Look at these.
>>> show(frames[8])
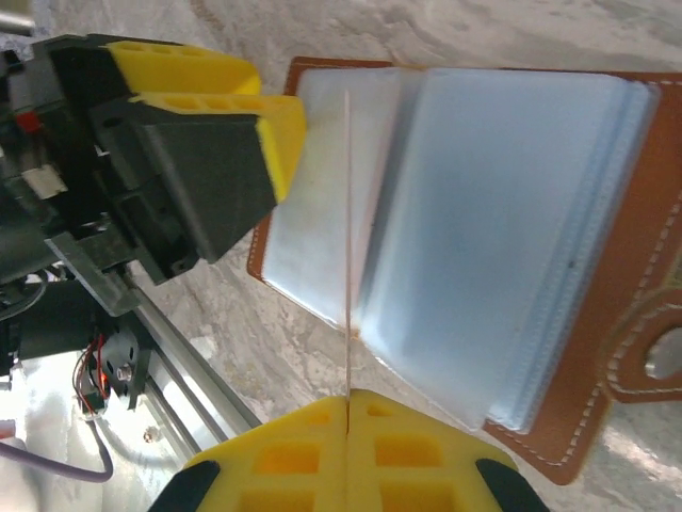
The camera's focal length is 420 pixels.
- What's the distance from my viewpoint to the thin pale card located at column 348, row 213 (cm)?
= 14.9
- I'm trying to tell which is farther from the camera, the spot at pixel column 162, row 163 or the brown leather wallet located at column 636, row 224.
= spot at pixel column 162, row 163
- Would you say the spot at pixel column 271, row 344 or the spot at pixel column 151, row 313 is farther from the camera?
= spot at pixel column 151, row 313
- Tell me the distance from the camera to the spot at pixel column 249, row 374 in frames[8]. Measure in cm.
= 22.6
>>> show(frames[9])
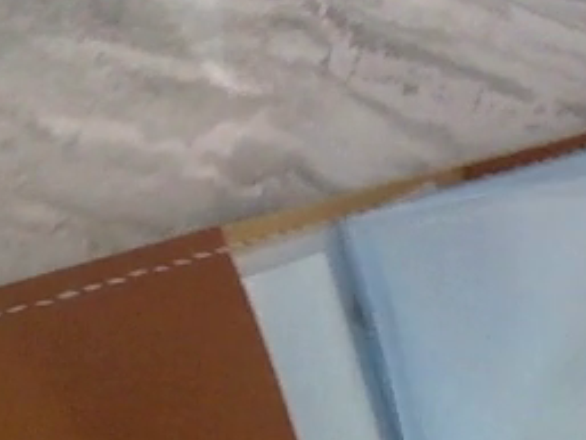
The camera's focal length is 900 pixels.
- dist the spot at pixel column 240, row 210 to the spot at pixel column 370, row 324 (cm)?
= 2.5
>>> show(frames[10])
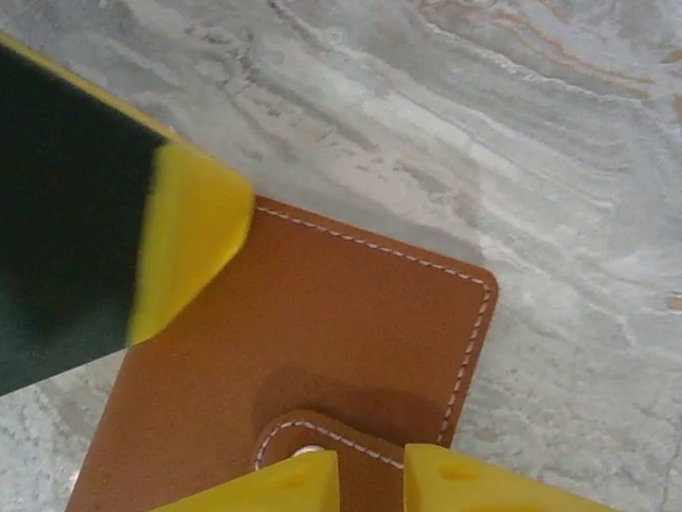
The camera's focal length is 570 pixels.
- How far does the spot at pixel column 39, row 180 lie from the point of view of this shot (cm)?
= 7.7
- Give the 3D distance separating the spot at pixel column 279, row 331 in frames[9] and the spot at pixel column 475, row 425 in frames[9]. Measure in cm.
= 3.6
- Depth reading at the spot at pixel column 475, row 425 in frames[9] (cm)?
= 13.3
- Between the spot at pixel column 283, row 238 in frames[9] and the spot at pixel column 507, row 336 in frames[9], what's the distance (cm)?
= 4.1
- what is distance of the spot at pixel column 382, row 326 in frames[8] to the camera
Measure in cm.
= 14.0
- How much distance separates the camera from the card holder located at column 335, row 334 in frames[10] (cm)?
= 12.7
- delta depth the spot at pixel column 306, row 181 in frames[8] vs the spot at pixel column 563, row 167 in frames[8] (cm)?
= 6.6
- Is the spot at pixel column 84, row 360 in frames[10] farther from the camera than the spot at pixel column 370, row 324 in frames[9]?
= nope
